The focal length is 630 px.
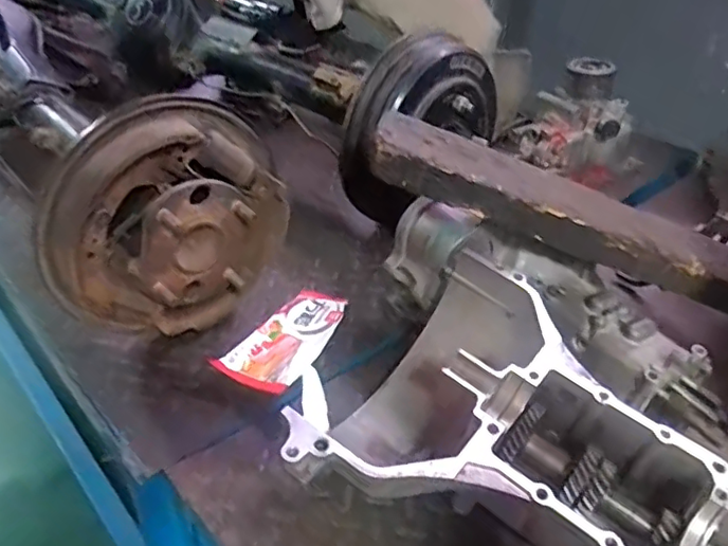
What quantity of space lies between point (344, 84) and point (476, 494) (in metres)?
0.649

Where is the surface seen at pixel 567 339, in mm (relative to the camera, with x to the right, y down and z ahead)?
(217, 70, 672)

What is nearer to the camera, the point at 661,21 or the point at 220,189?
the point at 220,189

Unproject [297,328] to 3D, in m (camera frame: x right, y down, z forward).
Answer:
(-0.077, 0.064, 0.732)

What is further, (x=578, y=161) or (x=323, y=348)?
(x=578, y=161)

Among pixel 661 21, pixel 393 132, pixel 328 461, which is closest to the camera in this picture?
pixel 328 461

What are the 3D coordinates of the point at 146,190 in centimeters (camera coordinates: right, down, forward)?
(-21.7, -8.2, 63.0)

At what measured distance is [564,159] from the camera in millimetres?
997

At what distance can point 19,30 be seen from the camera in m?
1.121

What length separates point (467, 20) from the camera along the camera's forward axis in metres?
1.823

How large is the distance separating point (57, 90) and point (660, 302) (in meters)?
0.931

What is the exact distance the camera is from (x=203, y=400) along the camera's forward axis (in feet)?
2.175

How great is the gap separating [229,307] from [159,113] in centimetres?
23.6

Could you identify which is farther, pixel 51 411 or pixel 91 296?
pixel 51 411

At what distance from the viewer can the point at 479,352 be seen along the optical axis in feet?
2.132

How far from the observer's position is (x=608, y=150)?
40.46 inches

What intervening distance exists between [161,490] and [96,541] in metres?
0.858

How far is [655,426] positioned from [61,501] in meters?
1.282

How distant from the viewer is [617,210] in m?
0.710

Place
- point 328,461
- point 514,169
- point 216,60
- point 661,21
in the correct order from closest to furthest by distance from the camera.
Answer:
point 328,461, point 514,169, point 216,60, point 661,21

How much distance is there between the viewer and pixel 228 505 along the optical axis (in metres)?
0.555

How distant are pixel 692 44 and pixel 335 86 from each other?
5.998ft

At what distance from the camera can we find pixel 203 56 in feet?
4.204
